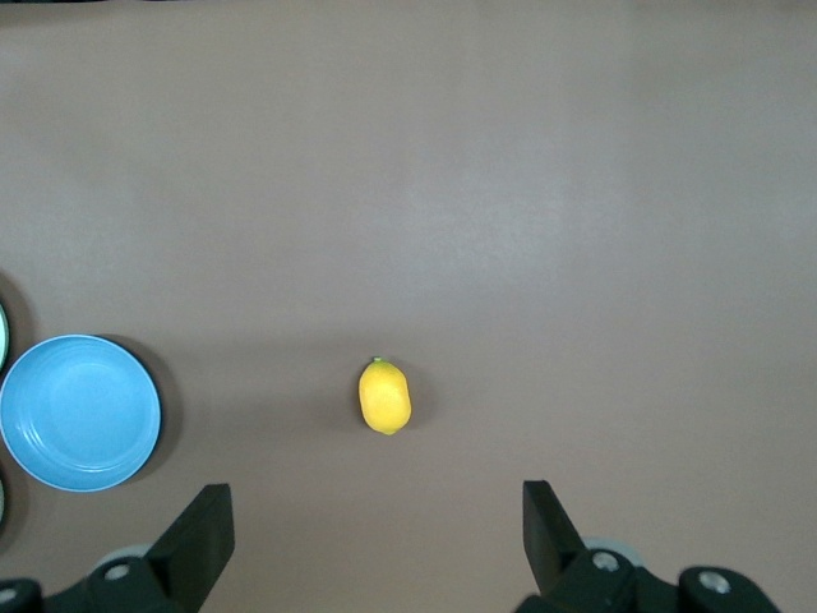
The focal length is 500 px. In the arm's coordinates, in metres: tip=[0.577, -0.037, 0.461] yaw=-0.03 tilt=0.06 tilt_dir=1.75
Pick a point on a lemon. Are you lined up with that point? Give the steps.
Lemon: at (384, 388)
Going straight down, the gripper lands at: (404, 336)
Offset right in the image ≈ -0.022 m
Offset up in the image ≈ -0.055 m
Image right, in the arm's axes = (cos(yaw), sin(yaw)) = (cos(-0.03), sin(-0.03)) = (1.000, -0.030)
Image up, in the arm's axes = (-sin(yaw), cos(yaw)) = (0.030, 1.000)
Move = offset right × image right + offset up × image up = -0.022 × (1.000, -0.030) + (-0.055) × (0.030, 1.000) = (-0.024, -0.054) m
Target = tip + move = (0.577, -0.037) + (-0.024, -0.054) = (0.553, -0.091) m
Distance to move = √((-0.024)² + (-0.054)²) = 0.059 m
Lined up (within 0.02 m)? 0.059 ≥ 0.02, so no
